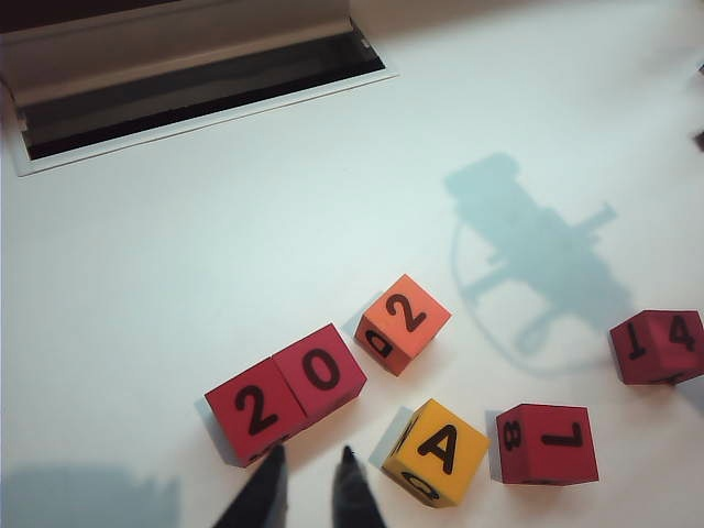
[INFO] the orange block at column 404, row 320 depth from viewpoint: 38.2 centimeters
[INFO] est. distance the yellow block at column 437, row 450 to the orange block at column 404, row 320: 9.5 centimeters
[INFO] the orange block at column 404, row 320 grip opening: 7.1 centimeters
